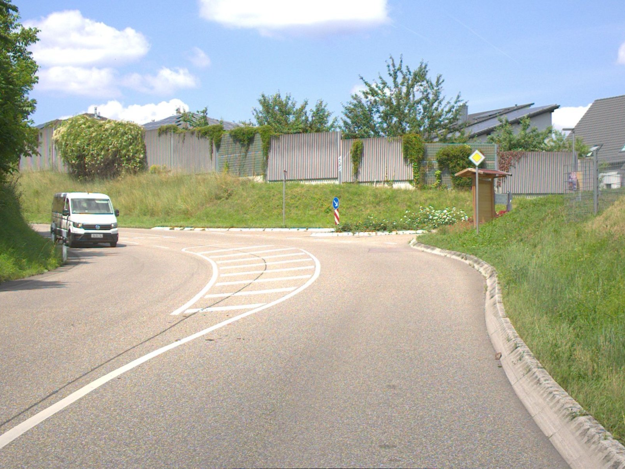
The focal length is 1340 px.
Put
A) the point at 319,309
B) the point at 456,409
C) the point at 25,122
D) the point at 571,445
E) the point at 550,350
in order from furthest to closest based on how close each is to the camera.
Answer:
the point at 25,122 → the point at 319,309 → the point at 550,350 → the point at 456,409 → the point at 571,445

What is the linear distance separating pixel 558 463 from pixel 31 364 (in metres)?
6.39

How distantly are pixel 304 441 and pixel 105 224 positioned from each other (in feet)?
159

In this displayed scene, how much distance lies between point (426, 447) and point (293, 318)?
10375mm

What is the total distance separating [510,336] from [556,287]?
3.44ft

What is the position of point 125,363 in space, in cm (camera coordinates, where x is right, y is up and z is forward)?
(-185, -127, 1327)

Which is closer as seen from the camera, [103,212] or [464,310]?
[464,310]

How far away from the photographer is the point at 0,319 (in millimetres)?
18360

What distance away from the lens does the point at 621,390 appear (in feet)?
32.2

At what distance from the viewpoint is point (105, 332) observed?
16.5m

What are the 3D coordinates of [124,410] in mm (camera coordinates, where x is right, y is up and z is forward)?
(-1418, -1316, 10085)

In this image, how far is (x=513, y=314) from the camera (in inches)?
716

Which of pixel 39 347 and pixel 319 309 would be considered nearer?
pixel 39 347

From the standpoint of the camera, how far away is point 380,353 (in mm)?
14556

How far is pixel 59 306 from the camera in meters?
20.6

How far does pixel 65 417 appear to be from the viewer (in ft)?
32.0

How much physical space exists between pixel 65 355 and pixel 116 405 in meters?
3.67

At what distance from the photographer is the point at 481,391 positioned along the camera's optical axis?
38.4 feet

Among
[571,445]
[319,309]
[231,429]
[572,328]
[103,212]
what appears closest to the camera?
[571,445]

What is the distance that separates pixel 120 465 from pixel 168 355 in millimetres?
6084

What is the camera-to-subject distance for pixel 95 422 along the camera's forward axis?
31.5ft

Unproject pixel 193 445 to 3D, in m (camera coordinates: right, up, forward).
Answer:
(-0.78, -1.37, 8.74)

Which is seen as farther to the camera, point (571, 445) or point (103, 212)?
point (103, 212)
